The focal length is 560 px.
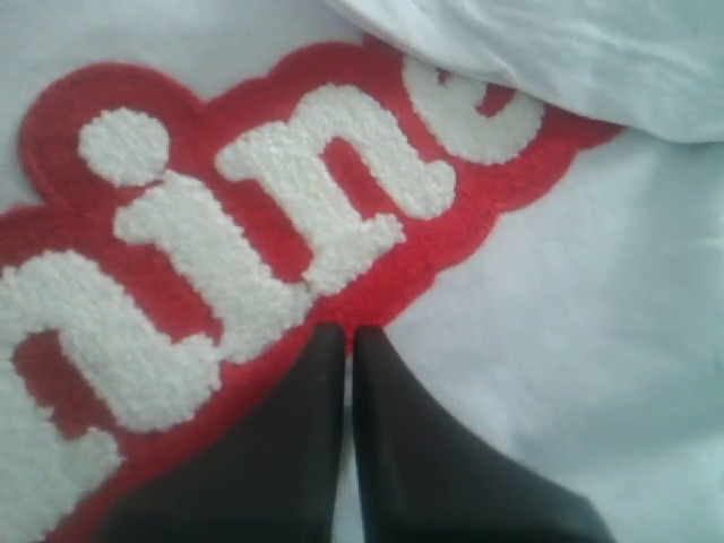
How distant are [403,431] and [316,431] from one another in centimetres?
1.1

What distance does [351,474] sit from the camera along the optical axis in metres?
0.111

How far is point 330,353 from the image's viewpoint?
0.325 feet

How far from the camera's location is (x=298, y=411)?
79 millimetres

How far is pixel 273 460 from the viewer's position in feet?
0.213

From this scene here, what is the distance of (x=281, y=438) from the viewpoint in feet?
0.235

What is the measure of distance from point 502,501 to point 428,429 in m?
0.021

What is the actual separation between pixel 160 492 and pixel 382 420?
3.0cm

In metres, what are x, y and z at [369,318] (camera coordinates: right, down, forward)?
(0.002, 0.016, 0.127)

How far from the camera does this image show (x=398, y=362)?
0.096 meters

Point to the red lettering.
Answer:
[225, 250]

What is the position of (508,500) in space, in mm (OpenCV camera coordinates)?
(14, 25, 54)

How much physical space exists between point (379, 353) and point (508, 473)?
4.0cm

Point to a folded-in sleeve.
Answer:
[544, 55]

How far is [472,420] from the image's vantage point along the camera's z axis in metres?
0.125

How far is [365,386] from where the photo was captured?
8.9cm
